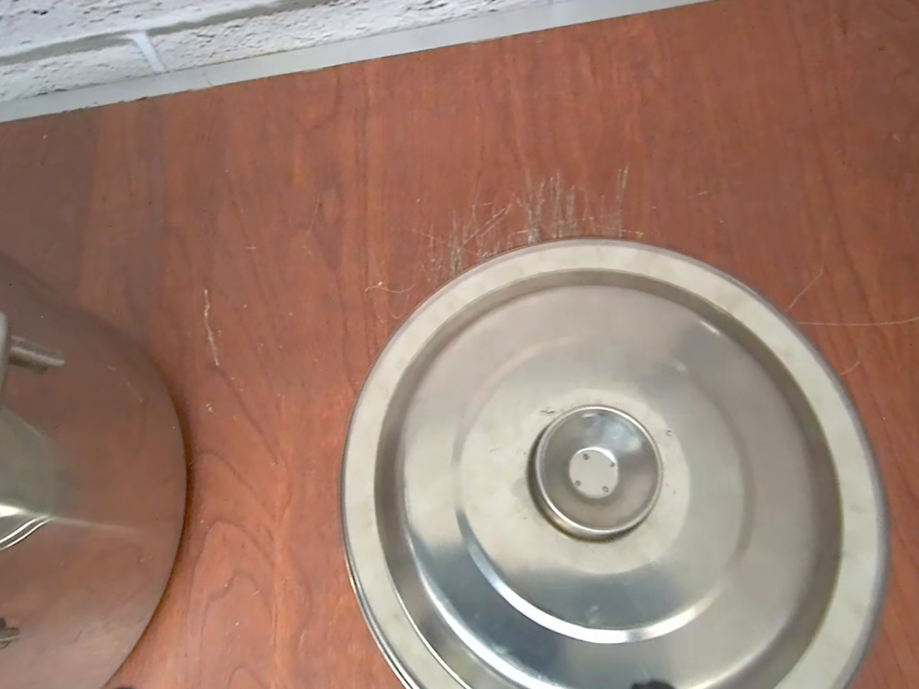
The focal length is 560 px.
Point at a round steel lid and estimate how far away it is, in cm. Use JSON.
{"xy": [613, 497], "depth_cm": 25.7}
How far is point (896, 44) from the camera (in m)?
0.323
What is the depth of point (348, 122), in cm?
37.5
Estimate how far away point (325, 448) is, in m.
0.317
